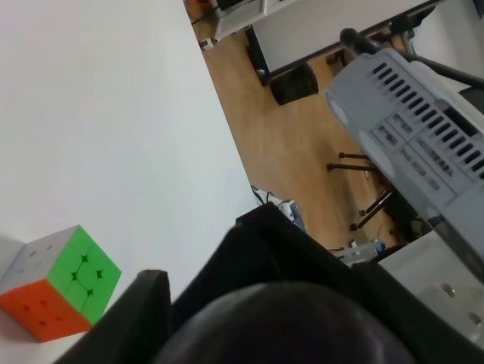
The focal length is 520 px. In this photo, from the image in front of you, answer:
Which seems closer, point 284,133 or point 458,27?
point 284,133

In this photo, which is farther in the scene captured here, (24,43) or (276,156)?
(276,156)

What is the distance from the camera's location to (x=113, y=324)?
92mm

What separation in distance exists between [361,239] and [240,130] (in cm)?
193.1

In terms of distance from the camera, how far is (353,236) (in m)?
4.01

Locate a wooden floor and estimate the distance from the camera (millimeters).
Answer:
(292, 147), 3400 millimeters

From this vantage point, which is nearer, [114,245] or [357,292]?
[357,292]

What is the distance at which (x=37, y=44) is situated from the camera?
1.617 ft

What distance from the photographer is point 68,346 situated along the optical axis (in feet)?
1.35

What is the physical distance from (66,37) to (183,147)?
20.6 cm

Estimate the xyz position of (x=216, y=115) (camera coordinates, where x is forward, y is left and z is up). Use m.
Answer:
(0.808, 0.041, 0.103)

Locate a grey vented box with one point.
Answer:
(429, 156)

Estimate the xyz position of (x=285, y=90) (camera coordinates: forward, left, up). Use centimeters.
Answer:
(343.1, -28.7, 60.2)

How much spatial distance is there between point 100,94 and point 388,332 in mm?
512

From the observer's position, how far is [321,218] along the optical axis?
11.347 feet

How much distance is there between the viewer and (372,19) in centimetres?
308.6

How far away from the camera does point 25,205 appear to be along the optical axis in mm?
418

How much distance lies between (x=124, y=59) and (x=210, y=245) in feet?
0.83

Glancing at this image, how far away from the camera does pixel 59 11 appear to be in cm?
53.9
